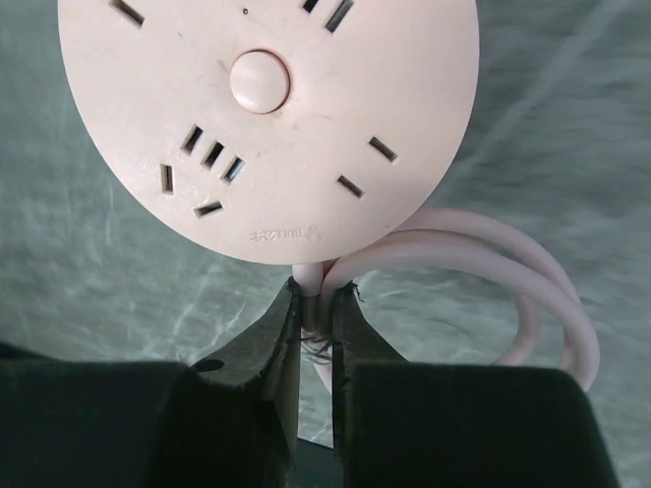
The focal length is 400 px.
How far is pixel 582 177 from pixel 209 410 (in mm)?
187

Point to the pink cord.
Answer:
[485,256]

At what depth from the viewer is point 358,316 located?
0.11 m

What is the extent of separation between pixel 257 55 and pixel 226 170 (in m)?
0.03

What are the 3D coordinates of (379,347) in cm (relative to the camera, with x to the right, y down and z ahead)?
(1.0, 2.3, 8.6)

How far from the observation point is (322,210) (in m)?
0.10

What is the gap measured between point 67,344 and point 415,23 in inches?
14.82

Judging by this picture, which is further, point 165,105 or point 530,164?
point 530,164

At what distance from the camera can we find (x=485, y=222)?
0.426 ft

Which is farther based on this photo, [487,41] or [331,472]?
[331,472]

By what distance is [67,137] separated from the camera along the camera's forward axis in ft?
0.74

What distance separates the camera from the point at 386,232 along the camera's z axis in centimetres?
10.6

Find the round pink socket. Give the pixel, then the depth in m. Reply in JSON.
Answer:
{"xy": [270, 112], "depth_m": 0.092}

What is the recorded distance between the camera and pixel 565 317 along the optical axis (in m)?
0.13

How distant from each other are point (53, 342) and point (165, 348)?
4.56 inches

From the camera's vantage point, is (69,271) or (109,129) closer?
(109,129)

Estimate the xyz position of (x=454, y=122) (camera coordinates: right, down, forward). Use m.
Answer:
(0.028, -0.028, 0.093)

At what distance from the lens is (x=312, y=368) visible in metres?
0.28

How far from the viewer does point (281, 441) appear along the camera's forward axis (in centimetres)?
8.9
